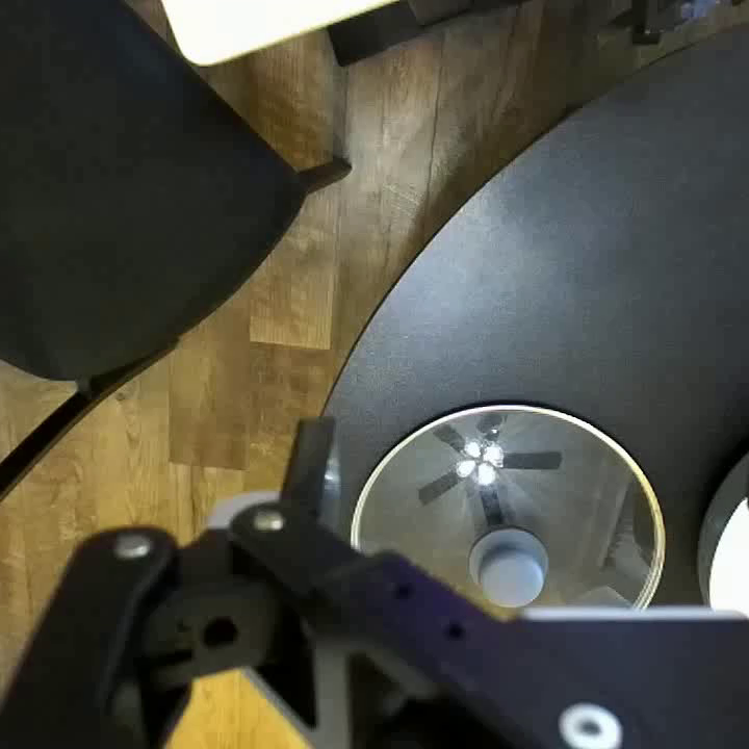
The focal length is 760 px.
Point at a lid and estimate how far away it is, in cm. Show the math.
Pixel: (508, 495)
Edge pixels: (356, 508), (659, 508)
Size in the image = 659 − 356 = 303 px
True size ≈ 25.6 cm
Depth = focal length × true size ÷ size in the image = 760 × 25.6 ÷ 303 = 64.2 cm
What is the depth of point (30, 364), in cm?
94.8
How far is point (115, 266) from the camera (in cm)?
89.0
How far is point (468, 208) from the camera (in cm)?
58.4
